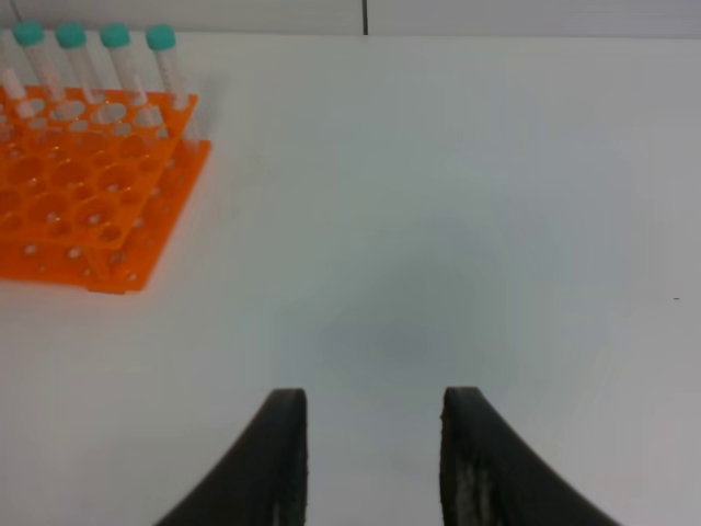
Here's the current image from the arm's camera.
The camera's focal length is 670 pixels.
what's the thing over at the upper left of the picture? it's an orange rack with round holes, holding some capped clear tubes.
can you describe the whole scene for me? it's a view down onto a smooth, pale tabletop that's mostly bare. an orange rack sits at the left edge with a few clear tubes with teal caps in its back row. two dark gripper fingers poke in from the bottom, with nothing held between them.
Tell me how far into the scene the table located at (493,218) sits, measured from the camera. Approx. 51 centimeters
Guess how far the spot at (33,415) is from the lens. Approx. 41 centimeters
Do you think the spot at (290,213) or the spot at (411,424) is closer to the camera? The spot at (411,424)
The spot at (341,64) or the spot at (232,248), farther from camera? The spot at (341,64)
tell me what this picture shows a robot gripper's two dark fingers over a mostly empty pale surface, with an orange rack of capped test tubes off to one side.
